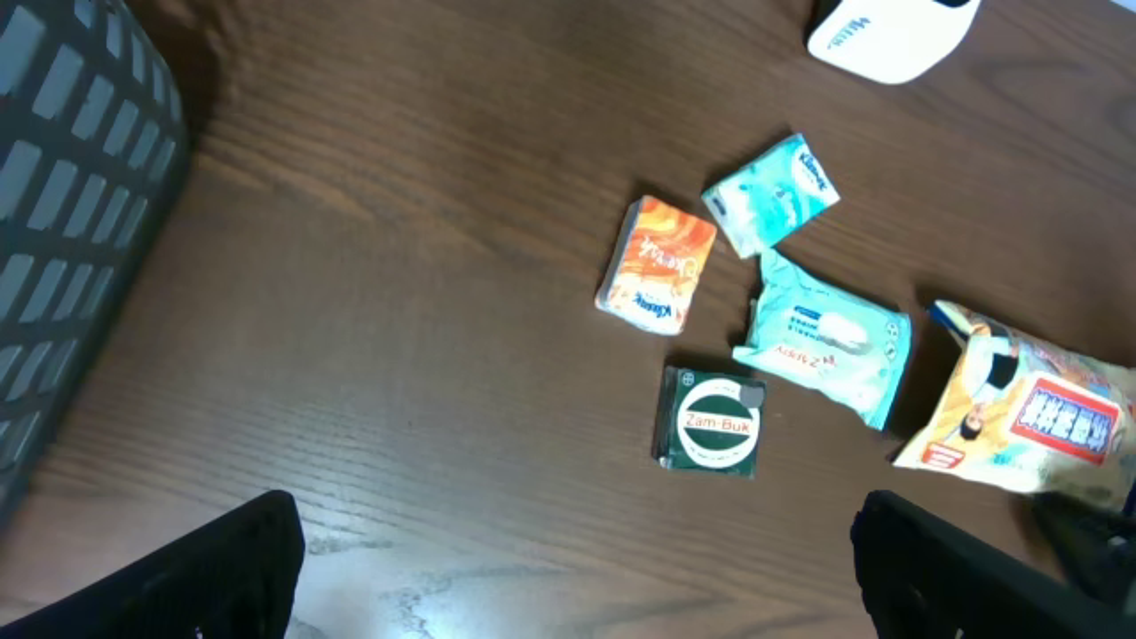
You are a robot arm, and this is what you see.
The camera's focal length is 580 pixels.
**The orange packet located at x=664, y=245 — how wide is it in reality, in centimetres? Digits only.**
5.5

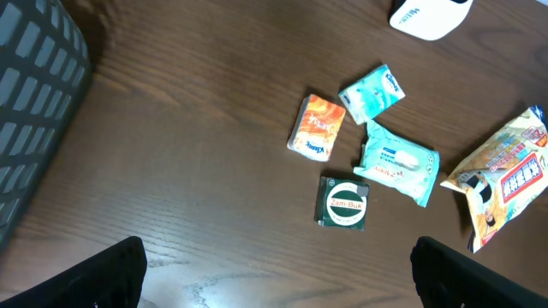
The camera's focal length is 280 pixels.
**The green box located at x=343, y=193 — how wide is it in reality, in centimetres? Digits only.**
6.6

